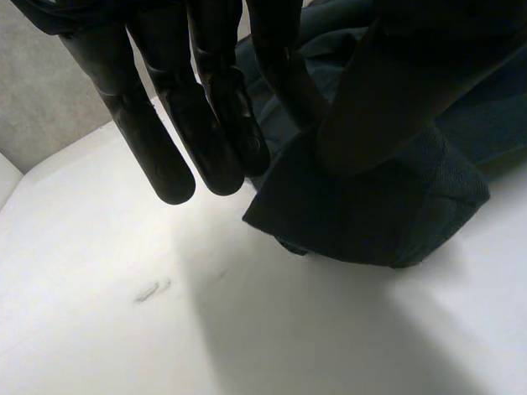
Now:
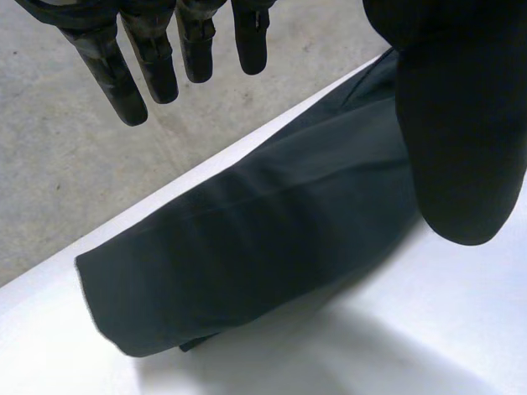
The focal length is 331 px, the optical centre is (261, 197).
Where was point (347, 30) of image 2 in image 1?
out of view
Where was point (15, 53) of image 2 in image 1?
out of view
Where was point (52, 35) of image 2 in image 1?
out of view
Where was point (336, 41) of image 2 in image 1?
out of view
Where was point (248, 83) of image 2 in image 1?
out of view
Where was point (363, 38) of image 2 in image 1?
out of view
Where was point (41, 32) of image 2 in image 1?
out of view
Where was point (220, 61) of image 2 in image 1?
out of view
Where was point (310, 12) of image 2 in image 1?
out of view
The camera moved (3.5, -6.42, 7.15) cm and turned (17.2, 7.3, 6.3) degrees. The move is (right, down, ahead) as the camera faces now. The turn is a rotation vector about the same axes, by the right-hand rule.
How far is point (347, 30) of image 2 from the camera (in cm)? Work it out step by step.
Match in image 1: out of view, so can't triangulate
Depth by eye ≈ 84.4 cm
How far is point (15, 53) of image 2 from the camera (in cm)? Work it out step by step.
Match in image 1: out of view, so can't triangulate
Depth by eye ≈ 53.3 cm
